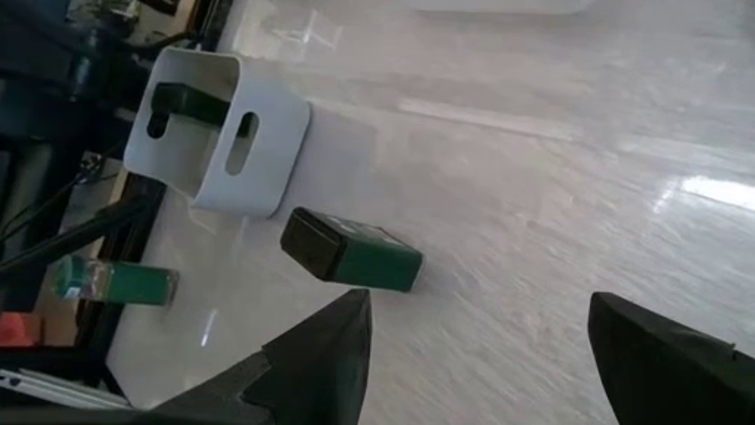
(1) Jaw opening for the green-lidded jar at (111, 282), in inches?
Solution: 1.7 inches
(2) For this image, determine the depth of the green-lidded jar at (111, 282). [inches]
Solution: 20.4 inches
